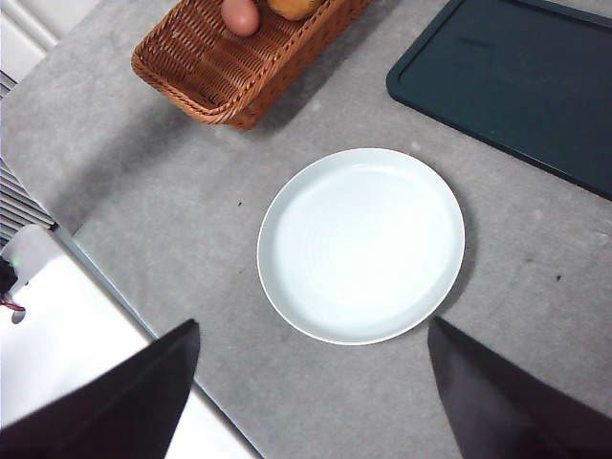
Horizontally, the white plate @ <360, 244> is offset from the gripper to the right.
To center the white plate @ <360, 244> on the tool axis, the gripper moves 1.6 inches right and 3.3 inches down.
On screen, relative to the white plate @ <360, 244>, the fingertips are lower.
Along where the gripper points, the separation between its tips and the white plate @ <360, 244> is 10.0 inches.
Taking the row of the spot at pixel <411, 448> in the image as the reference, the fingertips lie above it.
